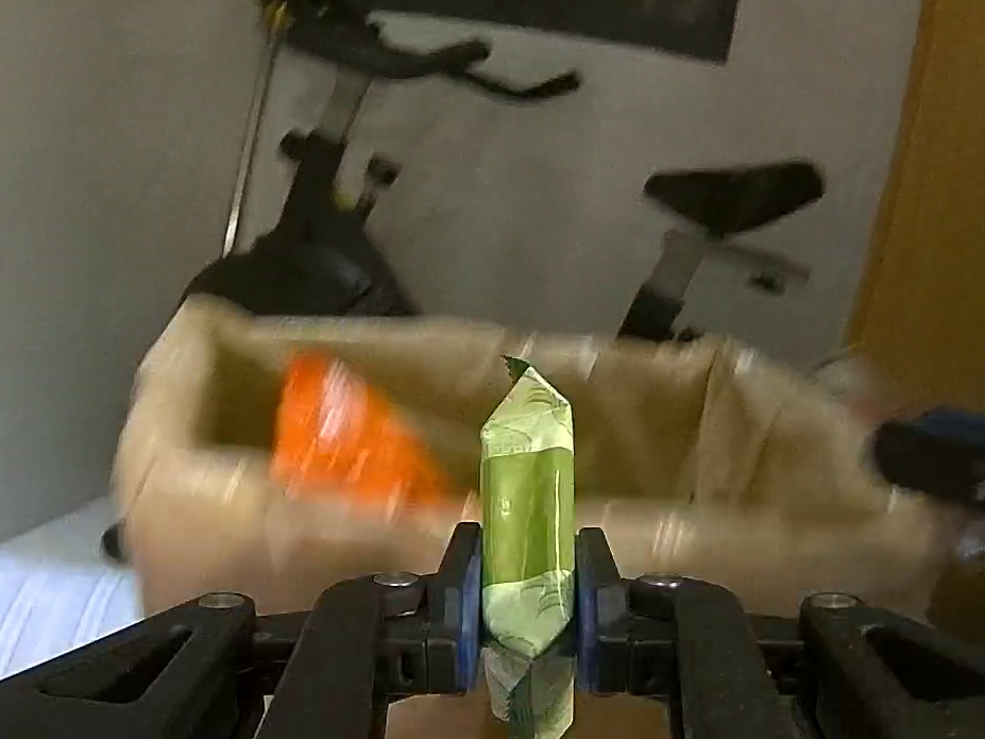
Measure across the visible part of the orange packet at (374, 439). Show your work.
Real span ≈ 6.1 cm
Endpoints: (276, 419), (431, 451)
Span in pixels = √((431 - 276)² + (451 - 419)²) = 158 px
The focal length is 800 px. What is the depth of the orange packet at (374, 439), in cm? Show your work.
Depth = focal length × real span / span in pixels = 800 × 6.1 / 158 = 30.9 cm
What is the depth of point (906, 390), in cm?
66.0
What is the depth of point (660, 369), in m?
0.44
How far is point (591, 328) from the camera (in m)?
1.37
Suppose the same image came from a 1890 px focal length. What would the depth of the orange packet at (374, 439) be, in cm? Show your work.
Depth = focal length × real span / span in pixels = 1890 × 6.1 / 158 = 73.0 cm
